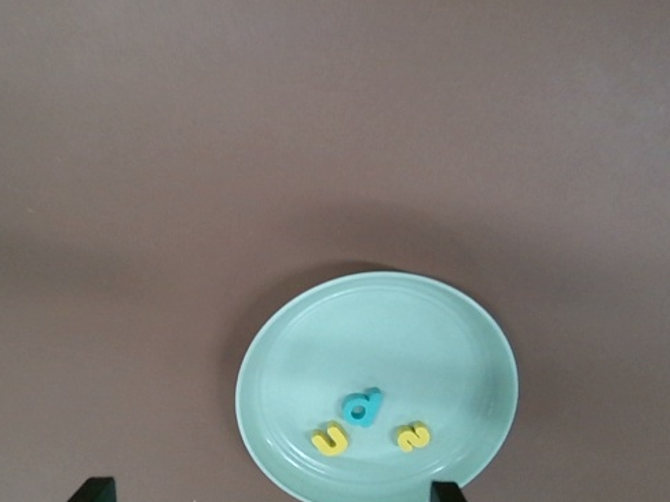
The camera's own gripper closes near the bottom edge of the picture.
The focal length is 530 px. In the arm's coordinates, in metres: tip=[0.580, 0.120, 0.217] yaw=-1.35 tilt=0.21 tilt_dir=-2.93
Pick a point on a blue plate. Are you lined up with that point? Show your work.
Blue plate: pixel (402, 334)
Where the gripper would land: (294, 283)
Gap right in the picture ≈ 0.076 m
Gap up in the picture ≈ -0.037 m
Picture right, in the arm's axes = (cos(yaw), sin(yaw)) = (cos(-1.35), sin(-1.35)) = (0.219, -0.976)
Picture up, in the arm's axes = (-sin(yaw), cos(yaw)) = (0.976, 0.219)
Move = gap right · picture right + gap up · picture up = 0.076 · (0.219, -0.976) + (-0.037) · (0.976, 0.219) = (-0.019, -0.082) m
New position = tip + move = (0.580, 0.120) + (-0.019, -0.082) = (0.561, 0.038) m
Distance to move = √((-0.019)² + (-0.082)²) = 0.084 m
Lined up (within 0.02 m)? 0.084 ≥ 0.02, so no
